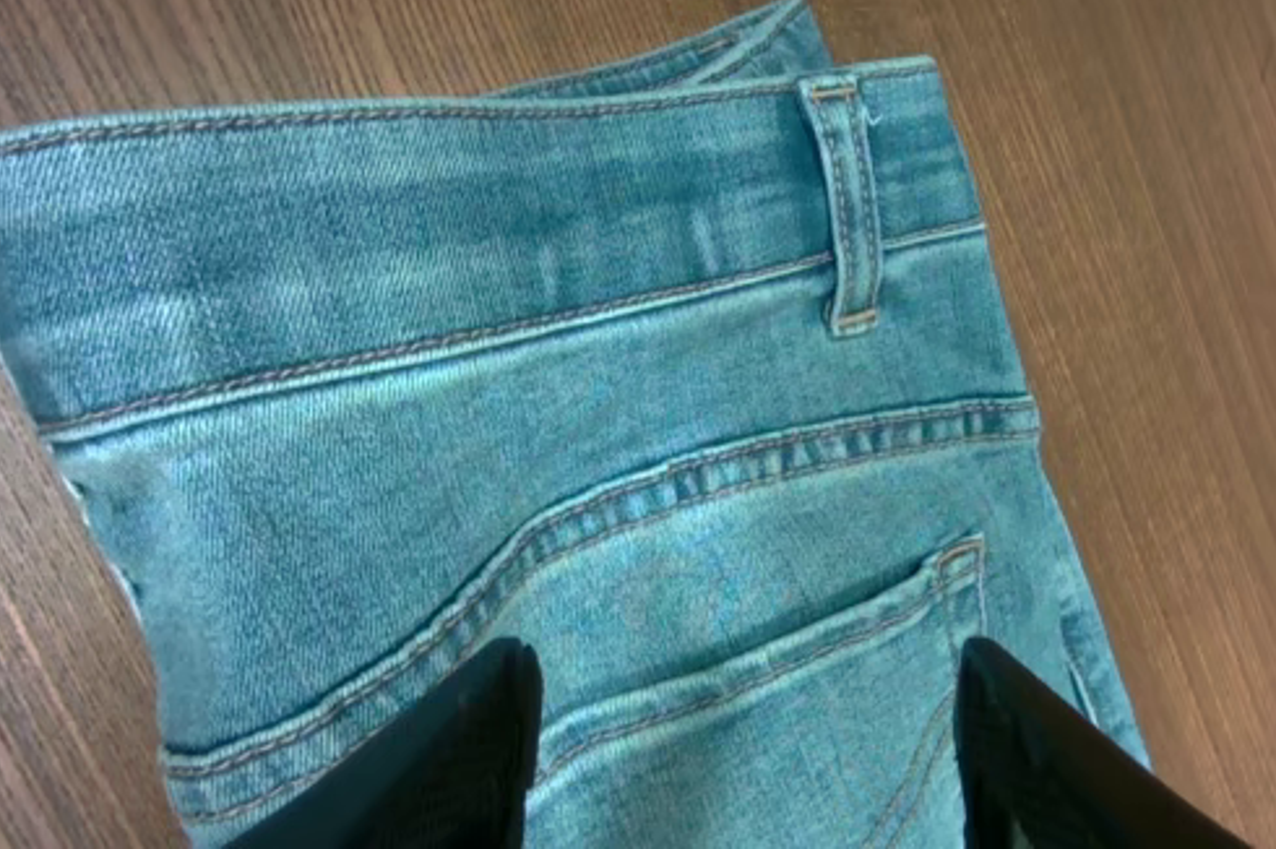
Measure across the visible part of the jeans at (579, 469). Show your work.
Real span ≈ 22.8 cm
Endpoints: (102, 550), (1029, 394)
Span in the image = √((1029 − 102)² + (550 − 394)²) = 940 px
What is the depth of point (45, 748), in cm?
14.1
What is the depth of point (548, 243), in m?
0.186
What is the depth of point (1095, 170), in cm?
28.9
